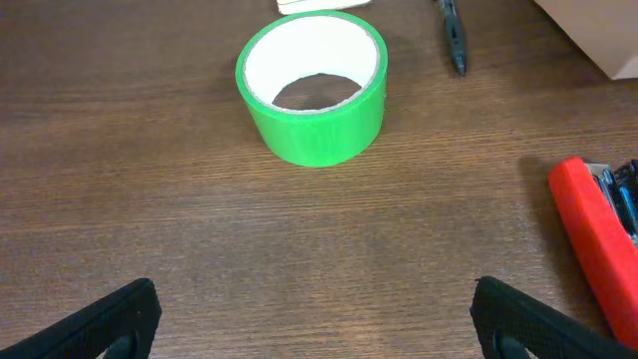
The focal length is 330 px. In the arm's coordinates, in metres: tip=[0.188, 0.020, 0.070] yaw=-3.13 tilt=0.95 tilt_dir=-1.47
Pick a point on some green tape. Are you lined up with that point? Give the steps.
Green tape: pixel (319, 130)
Where the gripper would land if it went straight down: (338, 319)
Offset right in the image ≈ -0.005 m
Offset up in the image ≈ 0.092 m
Image right, in the arm's axes = (cos(yaw), sin(yaw)) = (cos(-3.13), sin(-3.13)) = (-1.000, -0.012)
Image up, in the arm's axes = (-sin(yaw), cos(yaw)) = (0.012, -1.000)
Move = offset right * image right + offset up * image up = -0.005 * (-1.000, -0.012) + 0.092 * (0.012, -1.000) = (0.006, -0.092) m
New position = tip + move = (0.188, 0.020) + (0.006, -0.092) = (0.194, -0.072) m
Length of the move = sqrt(0.006^2 + (-0.092)^2) = 0.092 m
Lined up (within 0.02 m)? 0.092 >= 0.02, so no
